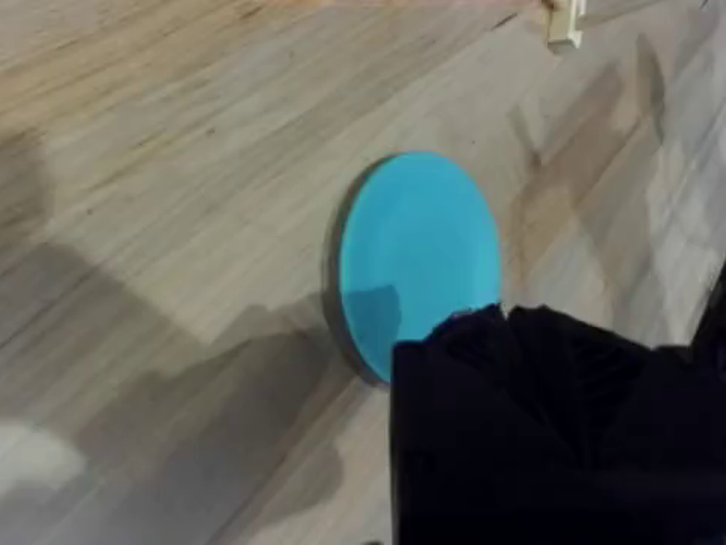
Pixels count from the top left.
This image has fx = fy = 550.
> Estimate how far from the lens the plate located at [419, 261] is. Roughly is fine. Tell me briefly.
Roughly 0.27 metres from the viewpoint.
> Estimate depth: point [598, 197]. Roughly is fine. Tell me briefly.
Looks like 0.41 metres.
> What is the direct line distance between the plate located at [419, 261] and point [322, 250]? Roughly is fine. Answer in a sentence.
It comes to 0.06 metres.
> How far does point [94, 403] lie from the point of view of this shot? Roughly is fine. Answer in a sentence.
The depth is 0.17 metres.
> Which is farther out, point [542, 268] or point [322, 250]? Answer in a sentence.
Point [542, 268] is further.
